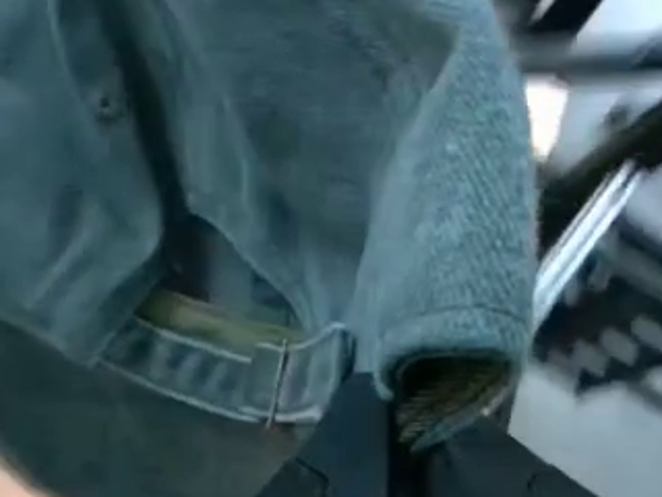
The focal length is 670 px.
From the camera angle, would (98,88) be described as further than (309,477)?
Yes

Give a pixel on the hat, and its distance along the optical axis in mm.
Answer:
(185, 193), 196 mm

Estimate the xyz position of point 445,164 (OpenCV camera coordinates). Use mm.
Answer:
(17, -12, 99)

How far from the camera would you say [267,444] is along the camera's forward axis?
17.1cm

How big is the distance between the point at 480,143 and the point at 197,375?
0.11 m

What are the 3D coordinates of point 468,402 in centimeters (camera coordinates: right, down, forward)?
(1.8, 2.0, 8.6)

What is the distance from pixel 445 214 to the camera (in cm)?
9.5

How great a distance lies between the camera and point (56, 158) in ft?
0.62

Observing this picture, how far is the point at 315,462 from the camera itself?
0.07m

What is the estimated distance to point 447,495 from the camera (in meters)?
0.07

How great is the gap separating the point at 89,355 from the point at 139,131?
0.07 meters

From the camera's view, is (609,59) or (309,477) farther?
(609,59)

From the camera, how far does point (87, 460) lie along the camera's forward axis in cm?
18.9

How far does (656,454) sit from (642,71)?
4.796ft

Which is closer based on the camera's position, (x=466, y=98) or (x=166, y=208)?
(x=466, y=98)

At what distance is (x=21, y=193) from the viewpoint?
18.5cm

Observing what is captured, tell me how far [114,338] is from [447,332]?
0.13 m

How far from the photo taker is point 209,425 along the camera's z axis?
0.18 meters
